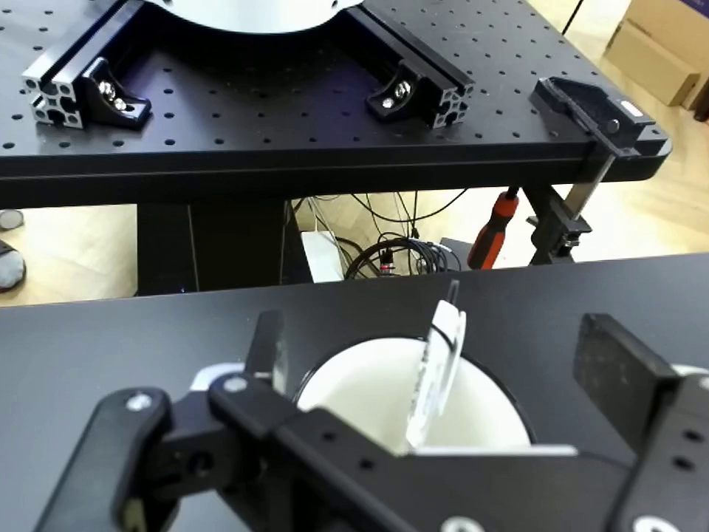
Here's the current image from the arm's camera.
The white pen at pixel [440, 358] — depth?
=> Roughly 8.1 inches from the viewpoint.
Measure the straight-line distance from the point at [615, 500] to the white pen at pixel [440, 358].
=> It's about 5.0 inches.
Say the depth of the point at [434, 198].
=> It's roughly 64.0 inches from the lens.
